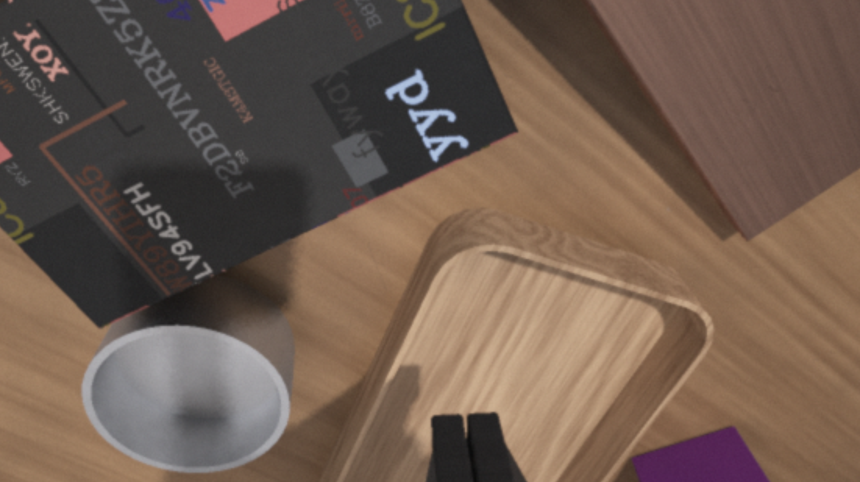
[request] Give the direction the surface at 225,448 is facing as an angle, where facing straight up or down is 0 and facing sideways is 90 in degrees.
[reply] 89
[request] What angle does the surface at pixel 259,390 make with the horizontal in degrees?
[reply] 0
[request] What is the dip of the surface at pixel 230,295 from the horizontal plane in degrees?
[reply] 87
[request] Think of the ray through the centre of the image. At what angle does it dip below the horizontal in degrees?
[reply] 58
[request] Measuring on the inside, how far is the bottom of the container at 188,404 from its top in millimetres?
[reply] 19
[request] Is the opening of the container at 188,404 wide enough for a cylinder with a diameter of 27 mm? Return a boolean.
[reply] true
